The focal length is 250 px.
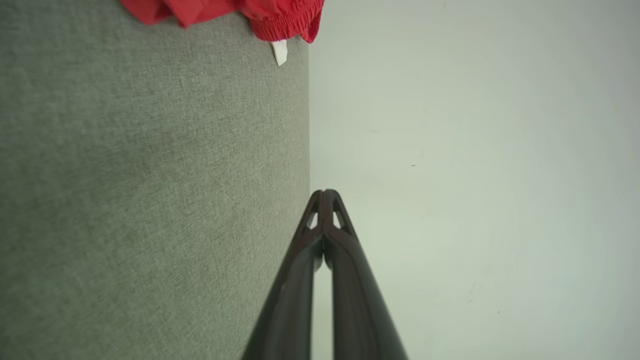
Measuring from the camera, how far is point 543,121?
430mm

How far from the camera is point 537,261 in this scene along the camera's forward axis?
49.6 cm
